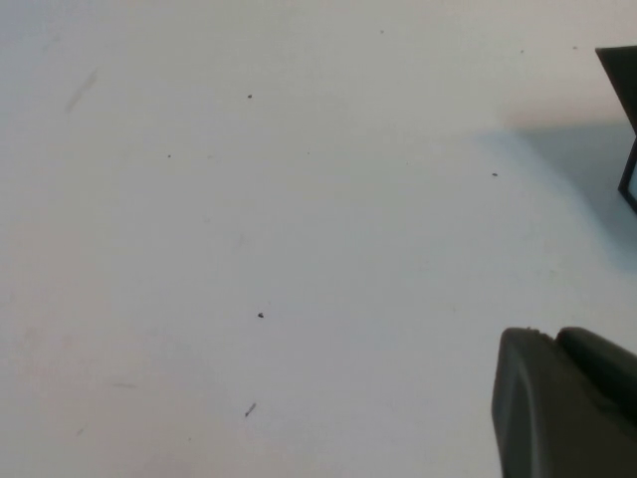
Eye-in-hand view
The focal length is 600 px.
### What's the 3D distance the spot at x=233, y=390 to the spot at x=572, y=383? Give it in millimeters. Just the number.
217

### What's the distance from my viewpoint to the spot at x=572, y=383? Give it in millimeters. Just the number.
86

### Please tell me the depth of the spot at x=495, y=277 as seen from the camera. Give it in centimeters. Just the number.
31.9

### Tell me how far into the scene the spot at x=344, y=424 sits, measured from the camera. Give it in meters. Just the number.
0.266

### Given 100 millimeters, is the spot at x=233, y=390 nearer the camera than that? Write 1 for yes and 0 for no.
0

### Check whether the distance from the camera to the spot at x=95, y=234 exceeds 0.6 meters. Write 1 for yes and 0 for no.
0

